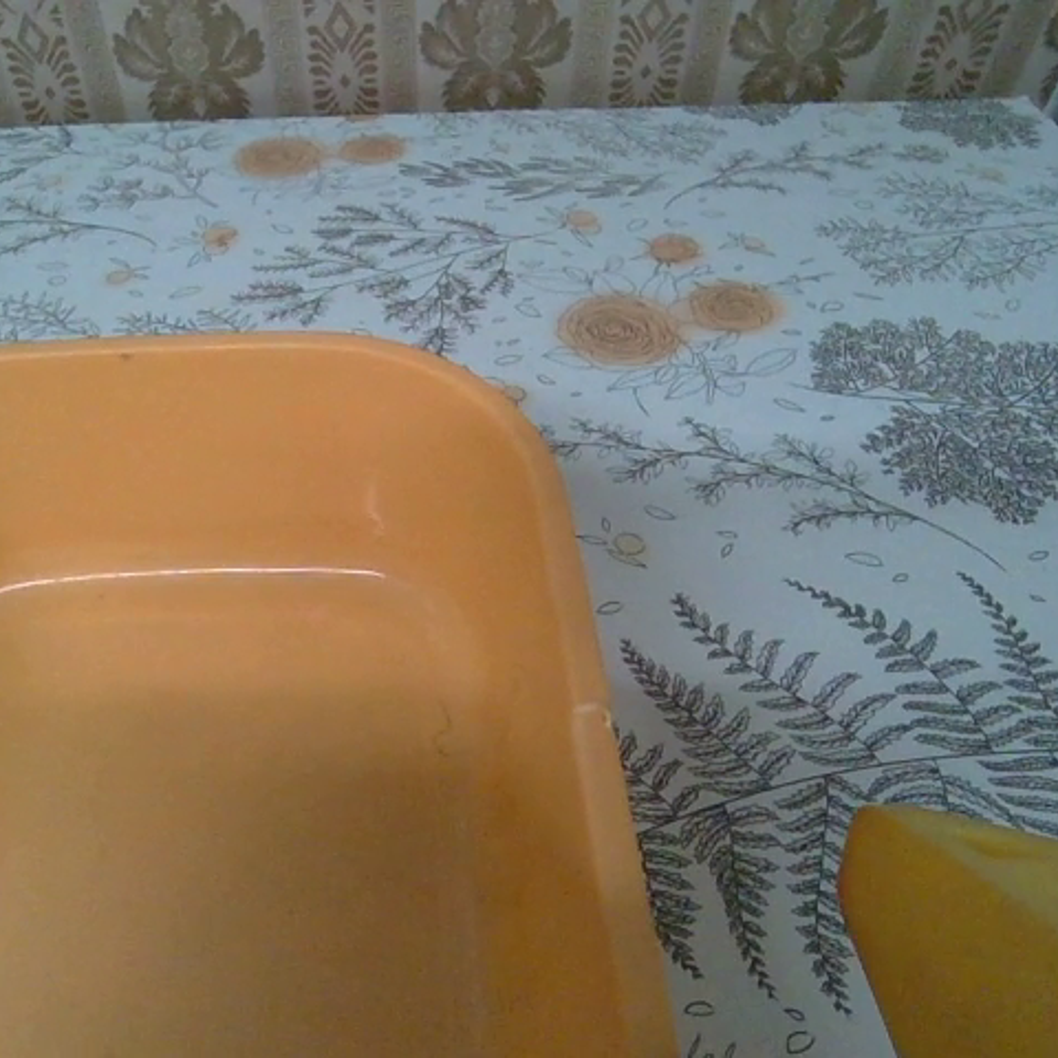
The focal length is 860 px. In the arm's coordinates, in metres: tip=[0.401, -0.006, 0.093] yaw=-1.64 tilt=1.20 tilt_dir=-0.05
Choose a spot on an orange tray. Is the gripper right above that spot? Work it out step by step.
Orange tray: pixel (214, 618)
Where the gripper would land: (429, 1032)
Error right in the image: about -0.048 m
Error up in the image: about 0.089 m
Image right, in the arm's axes = (cos(yaw), sin(yaw)) = (cos(-1.64), sin(-1.64)) = (-0.069, -0.998)
Image up, in the arm's axes = (-sin(yaw), cos(yaw)) = (0.998, -0.069)
Move = error right * image right + error up * image up = -0.048 * (-0.069, -0.998) + 0.089 * (0.998, -0.069) = (0.092, 0.042) m
New position = tip + move = (0.401, -0.006) + (0.092, 0.042) = (0.493, 0.036) m
Length of the move = sqrt(0.092^2 + 0.042^2) = 0.101 m
Lined up (within 0.02 m)? 0.101 >= 0.02, so no
